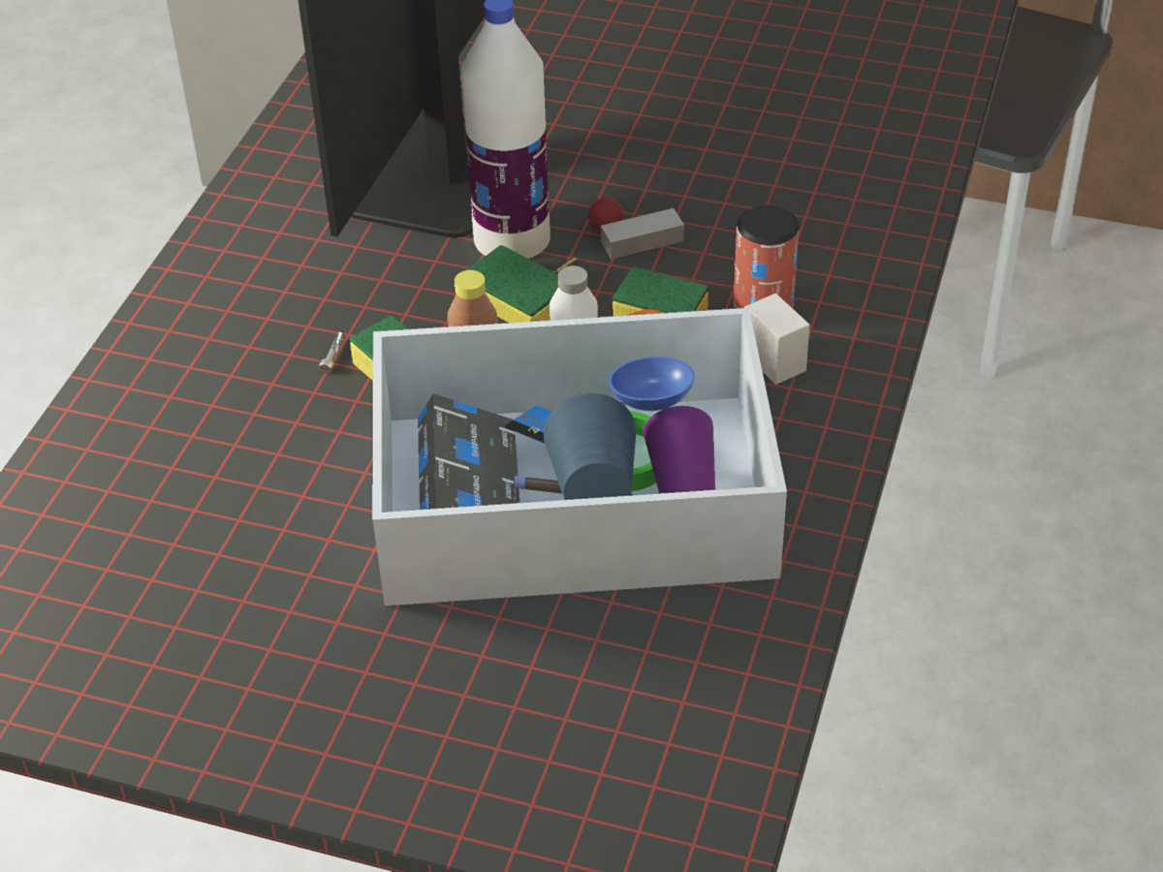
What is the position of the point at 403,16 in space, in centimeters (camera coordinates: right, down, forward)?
(-19.4, -45.8, 215.9)

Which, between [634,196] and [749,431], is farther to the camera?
[634,196]

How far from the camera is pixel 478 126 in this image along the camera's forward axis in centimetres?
213.2

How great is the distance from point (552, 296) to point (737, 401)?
0.789 feet

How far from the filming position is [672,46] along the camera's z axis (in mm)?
2559

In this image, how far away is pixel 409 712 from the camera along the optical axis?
179.2cm

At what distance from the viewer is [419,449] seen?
1966mm

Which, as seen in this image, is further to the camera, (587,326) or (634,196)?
(634,196)

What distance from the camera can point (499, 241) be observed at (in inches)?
87.90

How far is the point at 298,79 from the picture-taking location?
2.52 metres

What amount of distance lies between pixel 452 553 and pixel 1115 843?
126.7 cm

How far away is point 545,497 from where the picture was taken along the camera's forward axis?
77.87 inches

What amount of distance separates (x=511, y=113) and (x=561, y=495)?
0.43m

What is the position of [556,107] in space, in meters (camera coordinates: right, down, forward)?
(-0.031, -0.411, 2.467)

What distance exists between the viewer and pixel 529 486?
193.2 centimetres

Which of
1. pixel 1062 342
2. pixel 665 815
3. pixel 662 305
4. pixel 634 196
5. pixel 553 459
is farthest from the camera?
pixel 1062 342

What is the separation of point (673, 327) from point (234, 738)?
1.972 ft
